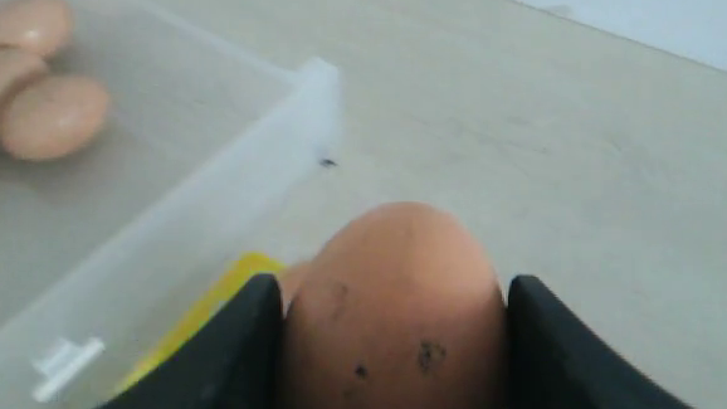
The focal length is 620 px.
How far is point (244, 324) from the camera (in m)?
0.095
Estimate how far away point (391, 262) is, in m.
0.099
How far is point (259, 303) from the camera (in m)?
0.102
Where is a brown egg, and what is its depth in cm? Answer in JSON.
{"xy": [393, 374], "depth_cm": 8.9}
